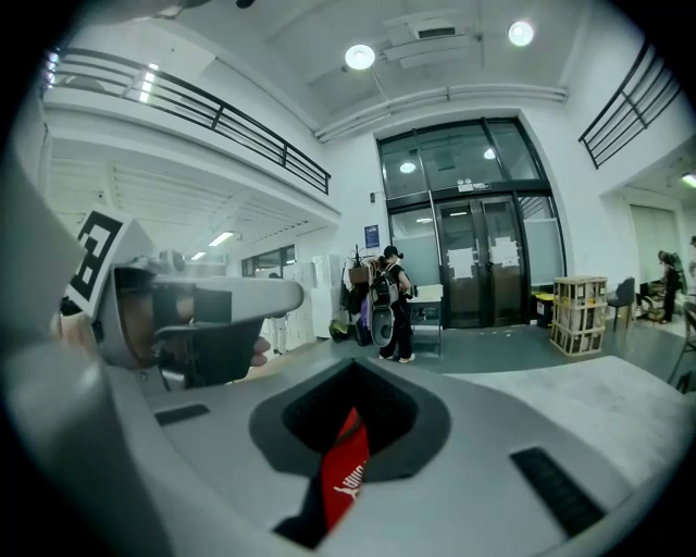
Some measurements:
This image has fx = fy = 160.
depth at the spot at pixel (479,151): 95.5 inches.
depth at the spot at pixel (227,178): 56.6 inches.
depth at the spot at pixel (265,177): 73.7 inches.
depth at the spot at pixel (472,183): 100.2 inches.
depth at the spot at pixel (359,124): 114.4 inches.
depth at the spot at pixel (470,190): 99.4 inches.
